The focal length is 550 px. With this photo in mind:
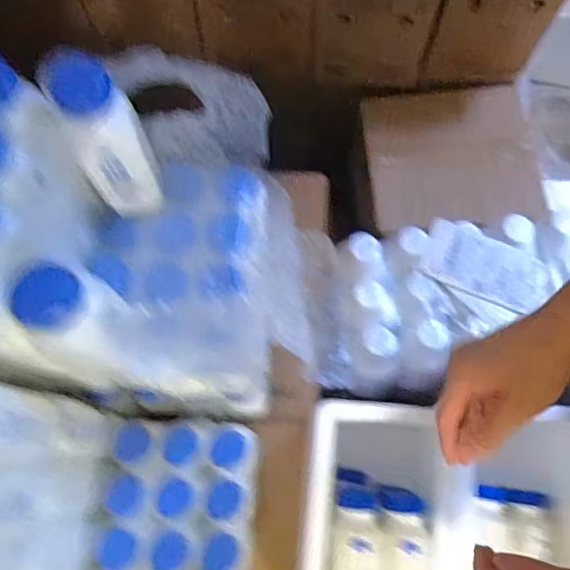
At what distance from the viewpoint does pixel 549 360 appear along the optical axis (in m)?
0.39

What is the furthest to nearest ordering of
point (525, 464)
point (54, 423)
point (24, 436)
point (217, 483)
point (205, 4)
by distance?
point (205, 4)
point (525, 464)
point (217, 483)
point (54, 423)
point (24, 436)

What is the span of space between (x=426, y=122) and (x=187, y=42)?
1.249ft

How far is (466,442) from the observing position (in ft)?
1.45

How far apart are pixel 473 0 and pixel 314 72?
0.24 m

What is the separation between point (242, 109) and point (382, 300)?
35.4 centimetres

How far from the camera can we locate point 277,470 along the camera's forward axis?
0.68m

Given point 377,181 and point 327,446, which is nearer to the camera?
point 327,446

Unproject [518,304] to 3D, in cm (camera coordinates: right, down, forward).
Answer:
(29.4, 2.4, 69.7)

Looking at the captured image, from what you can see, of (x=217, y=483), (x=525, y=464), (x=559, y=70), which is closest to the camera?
(x=217, y=483)

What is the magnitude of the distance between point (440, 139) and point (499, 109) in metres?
0.12

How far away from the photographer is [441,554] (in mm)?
565

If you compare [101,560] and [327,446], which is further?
[327,446]

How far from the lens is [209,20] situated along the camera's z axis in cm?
79.1

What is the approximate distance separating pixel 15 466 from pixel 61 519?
0.442ft

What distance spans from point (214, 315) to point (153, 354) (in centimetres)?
6.3

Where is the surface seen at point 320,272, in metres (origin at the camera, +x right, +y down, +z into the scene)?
(0.042, -0.015, 0.646)

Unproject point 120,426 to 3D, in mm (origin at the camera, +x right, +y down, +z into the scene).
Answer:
(-171, 146, 574)

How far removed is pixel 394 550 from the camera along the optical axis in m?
0.55

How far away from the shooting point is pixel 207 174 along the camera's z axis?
1.644ft

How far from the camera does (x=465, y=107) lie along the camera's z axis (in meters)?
0.88

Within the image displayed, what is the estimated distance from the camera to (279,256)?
0.53m
